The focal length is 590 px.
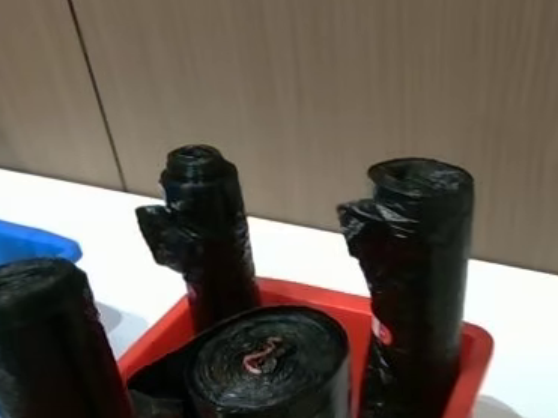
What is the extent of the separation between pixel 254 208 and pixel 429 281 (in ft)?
1.16

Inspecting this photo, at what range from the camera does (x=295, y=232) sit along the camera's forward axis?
1.810 feet

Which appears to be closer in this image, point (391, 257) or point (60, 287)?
point (60, 287)

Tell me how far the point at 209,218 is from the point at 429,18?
22.7 cm

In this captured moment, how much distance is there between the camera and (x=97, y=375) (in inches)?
8.69

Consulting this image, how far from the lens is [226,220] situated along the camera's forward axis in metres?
0.29

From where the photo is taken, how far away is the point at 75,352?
0.694 feet

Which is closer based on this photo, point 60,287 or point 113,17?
point 60,287

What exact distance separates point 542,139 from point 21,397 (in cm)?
35.7

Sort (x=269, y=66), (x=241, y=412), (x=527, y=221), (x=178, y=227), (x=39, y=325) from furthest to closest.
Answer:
(x=269, y=66)
(x=527, y=221)
(x=178, y=227)
(x=39, y=325)
(x=241, y=412)

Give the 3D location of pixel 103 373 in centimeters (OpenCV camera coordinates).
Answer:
(-6.7, 6.3, 22.4)

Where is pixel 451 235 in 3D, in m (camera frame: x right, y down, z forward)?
(0.069, 0.011, 0.234)

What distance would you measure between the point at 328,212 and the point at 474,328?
0.25m

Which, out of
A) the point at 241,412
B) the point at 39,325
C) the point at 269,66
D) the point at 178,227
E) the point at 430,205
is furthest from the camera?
the point at 269,66

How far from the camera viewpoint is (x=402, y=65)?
0.44 metres

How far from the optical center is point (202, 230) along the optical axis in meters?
0.29

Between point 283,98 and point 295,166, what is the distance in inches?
2.40

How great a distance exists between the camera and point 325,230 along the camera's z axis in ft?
1.80

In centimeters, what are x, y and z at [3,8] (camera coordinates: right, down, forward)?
(-27.4, -19.9, 63.3)

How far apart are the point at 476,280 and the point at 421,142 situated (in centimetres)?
11.6

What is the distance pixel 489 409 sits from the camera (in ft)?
1.10

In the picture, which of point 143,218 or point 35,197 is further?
point 35,197

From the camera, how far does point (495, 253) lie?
466 millimetres
